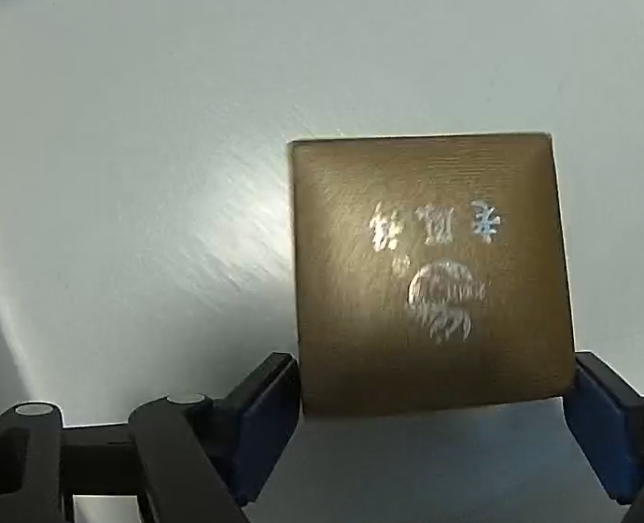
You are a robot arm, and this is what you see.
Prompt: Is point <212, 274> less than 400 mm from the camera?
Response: yes

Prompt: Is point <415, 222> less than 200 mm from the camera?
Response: yes

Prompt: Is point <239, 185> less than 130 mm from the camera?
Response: no

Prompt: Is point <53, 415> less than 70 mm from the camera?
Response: no

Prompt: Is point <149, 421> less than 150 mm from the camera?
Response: yes

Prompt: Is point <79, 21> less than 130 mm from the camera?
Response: no

